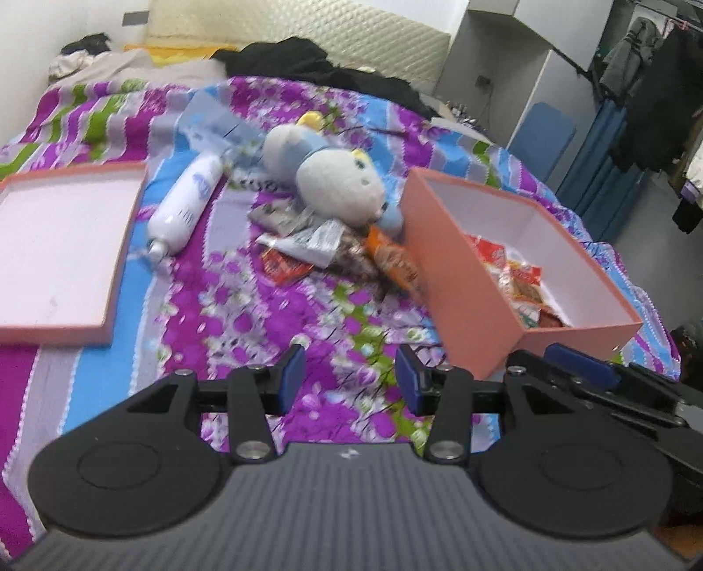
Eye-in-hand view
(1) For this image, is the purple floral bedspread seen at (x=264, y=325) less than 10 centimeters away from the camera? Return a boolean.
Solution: False
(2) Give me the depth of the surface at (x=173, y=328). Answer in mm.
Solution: Somewhere near 295 millimeters.
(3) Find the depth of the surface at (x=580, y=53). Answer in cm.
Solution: 133.9 centimeters, roughly.
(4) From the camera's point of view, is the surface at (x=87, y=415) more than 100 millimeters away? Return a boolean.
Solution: True
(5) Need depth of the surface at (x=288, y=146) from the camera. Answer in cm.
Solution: Approximately 47.6 centimeters.
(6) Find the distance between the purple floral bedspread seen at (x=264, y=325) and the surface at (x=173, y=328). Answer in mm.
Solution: Somewhere around 95 millimeters.
